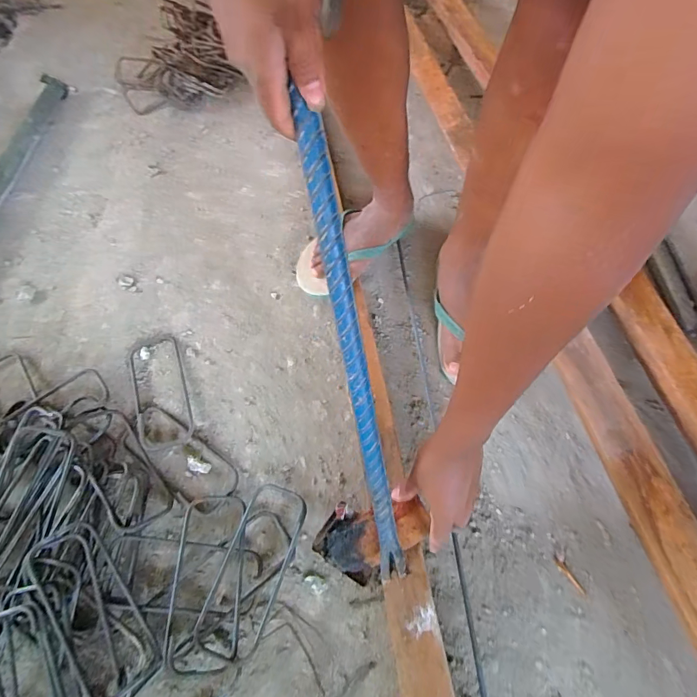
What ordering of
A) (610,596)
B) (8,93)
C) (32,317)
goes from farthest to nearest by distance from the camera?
(8,93), (32,317), (610,596)

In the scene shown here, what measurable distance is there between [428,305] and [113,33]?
1.316 metres

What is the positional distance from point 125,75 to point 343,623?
1322 mm

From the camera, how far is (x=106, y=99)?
42.29 inches

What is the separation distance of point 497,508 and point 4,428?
76.1cm

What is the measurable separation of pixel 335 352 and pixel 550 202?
50.1 centimetres

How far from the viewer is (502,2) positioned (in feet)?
4.020

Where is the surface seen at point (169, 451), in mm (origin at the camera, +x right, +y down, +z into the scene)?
(-277, 159, 638)

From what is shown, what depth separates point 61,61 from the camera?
3.808ft

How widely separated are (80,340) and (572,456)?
834 mm

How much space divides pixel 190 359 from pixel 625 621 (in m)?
0.722

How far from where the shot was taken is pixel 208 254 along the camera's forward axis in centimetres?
82.6

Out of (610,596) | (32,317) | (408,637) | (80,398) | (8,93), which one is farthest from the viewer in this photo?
(8,93)

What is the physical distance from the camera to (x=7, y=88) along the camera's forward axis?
1.144 m

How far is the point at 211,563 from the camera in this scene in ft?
1.852

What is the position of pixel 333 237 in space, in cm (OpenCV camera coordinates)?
(-1.2, -9.2, 34.3)

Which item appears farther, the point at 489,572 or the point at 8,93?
the point at 8,93

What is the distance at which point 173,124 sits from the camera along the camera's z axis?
3.394ft

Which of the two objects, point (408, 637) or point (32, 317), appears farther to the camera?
point (32, 317)

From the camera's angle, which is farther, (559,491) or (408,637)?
(559,491)

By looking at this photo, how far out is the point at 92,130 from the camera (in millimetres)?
1032

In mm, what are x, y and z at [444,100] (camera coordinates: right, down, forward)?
(202, -521, 869)

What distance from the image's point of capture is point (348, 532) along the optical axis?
503mm
